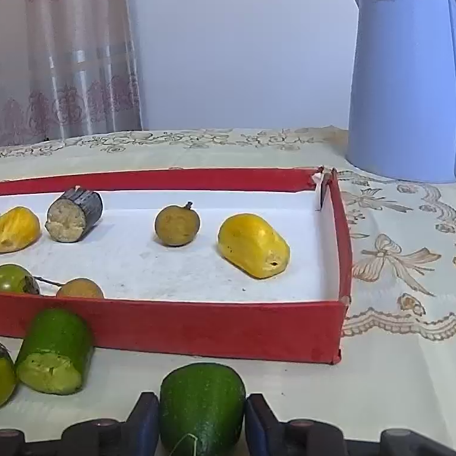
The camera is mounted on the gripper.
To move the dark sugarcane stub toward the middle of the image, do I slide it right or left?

right

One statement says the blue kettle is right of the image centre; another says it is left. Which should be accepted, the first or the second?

the first

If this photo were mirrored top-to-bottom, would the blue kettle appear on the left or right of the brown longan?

right

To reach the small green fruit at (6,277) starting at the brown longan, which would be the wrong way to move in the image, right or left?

right

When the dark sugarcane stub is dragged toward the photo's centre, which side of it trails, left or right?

left

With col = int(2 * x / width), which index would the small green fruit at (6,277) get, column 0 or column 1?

column 0

